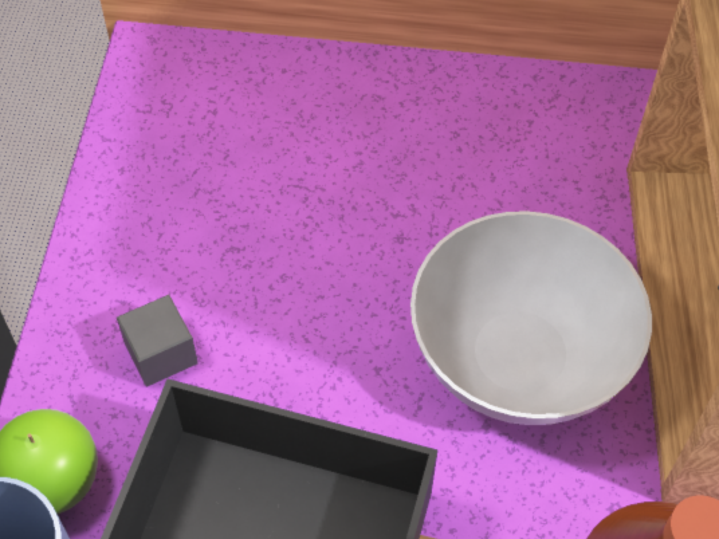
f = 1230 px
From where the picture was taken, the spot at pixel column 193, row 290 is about 97 centimeters away.
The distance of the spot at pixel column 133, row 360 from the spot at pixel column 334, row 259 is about 18 centimeters.
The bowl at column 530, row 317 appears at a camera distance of 95 centimeters.
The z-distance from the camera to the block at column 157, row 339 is 90 centimeters.
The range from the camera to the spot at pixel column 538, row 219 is 93 centimeters.
